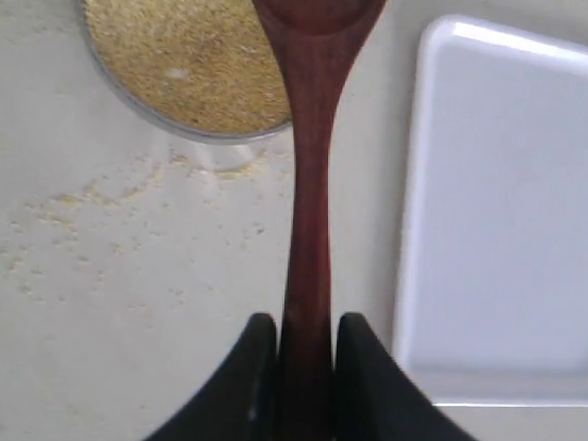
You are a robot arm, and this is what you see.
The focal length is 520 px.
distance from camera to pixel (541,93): 39.1 cm
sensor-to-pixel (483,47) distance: 37.6 cm
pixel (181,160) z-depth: 30.8 cm
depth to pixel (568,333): 38.5 cm
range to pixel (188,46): 27.4 cm
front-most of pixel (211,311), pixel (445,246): pixel (211,311)
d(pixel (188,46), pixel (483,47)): 22.0 cm
